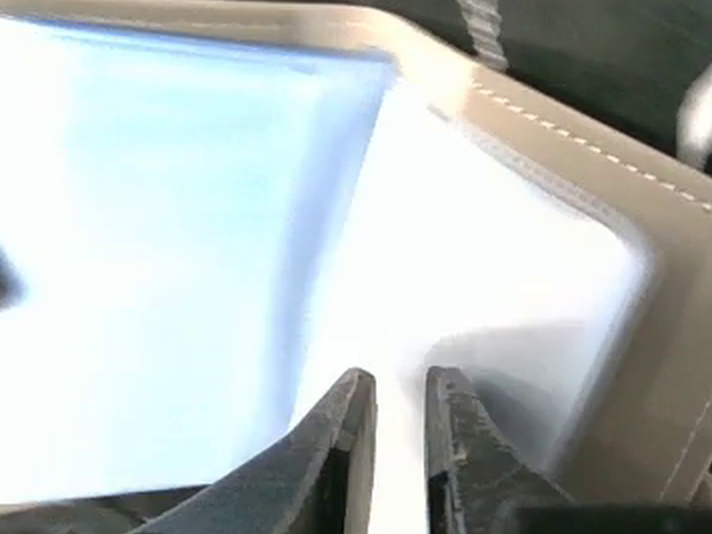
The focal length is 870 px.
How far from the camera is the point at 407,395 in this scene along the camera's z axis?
160 millimetres

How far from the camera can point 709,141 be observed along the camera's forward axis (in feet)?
0.420

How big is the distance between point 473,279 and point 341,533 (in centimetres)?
5.3

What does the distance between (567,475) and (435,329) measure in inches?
1.37

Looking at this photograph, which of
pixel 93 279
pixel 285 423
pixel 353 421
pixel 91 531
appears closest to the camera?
pixel 353 421

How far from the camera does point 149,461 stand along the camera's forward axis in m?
0.173

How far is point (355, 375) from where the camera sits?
142mm

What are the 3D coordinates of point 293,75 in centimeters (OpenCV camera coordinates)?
(-1.0, -3.1, 14.1)

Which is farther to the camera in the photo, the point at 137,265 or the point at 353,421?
the point at 137,265

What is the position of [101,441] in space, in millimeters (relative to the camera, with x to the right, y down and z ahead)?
(-47, 33, 167)

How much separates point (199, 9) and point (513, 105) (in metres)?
0.053

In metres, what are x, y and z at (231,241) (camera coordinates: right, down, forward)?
(-0.021, -0.004, 0.152)

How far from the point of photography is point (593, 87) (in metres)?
0.136

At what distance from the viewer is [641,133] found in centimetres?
13.4

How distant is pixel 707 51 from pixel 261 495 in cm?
9.0

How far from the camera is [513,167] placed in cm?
14.1

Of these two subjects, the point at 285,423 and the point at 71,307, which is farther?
the point at 285,423

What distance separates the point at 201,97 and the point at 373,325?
0.052 m

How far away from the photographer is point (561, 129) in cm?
13.7

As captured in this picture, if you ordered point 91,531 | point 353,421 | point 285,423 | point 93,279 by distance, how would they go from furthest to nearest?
point 91,531
point 285,423
point 93,279
point 353,421

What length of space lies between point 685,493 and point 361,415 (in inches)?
2.34

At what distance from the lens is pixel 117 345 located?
15.7 cm
